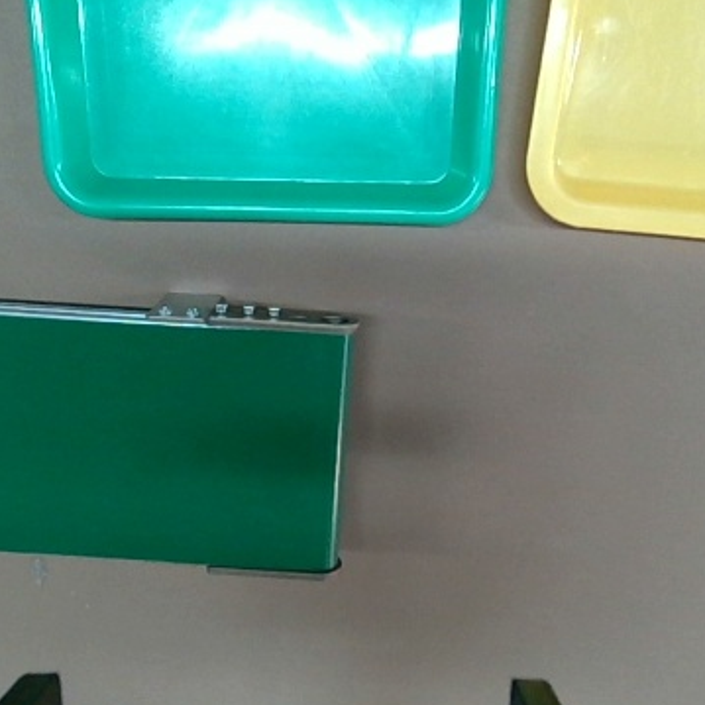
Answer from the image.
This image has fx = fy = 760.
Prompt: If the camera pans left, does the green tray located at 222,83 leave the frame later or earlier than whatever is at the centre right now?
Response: later

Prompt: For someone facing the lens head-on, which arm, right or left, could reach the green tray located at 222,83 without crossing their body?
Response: right

